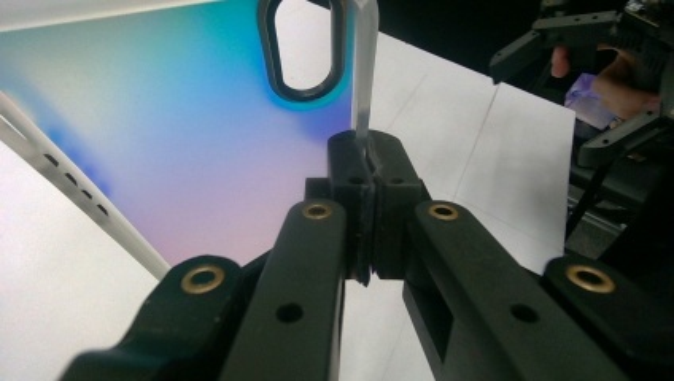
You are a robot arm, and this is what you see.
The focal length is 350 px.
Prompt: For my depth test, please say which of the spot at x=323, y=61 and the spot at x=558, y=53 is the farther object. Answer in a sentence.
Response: From the camera's viewpoint, the farther of the spot at x=323, y=61 and the spot at x=558, y=53 is the spot at x=323, y=61.

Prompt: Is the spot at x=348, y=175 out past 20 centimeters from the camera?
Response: No.

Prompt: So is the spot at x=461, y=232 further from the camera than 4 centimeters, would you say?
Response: Yes.

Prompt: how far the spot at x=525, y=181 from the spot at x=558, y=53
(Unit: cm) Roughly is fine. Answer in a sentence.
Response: The real-world distance between the spot at x=525, y=181 and the spot at x=558, y=53 is approximately 15 centimeters.

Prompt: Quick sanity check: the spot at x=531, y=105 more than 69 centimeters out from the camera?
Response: No.

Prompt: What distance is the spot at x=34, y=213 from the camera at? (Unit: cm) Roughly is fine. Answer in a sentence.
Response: Looking through the camera, the spot at x=34, y=213 is about 25 centimeters away.

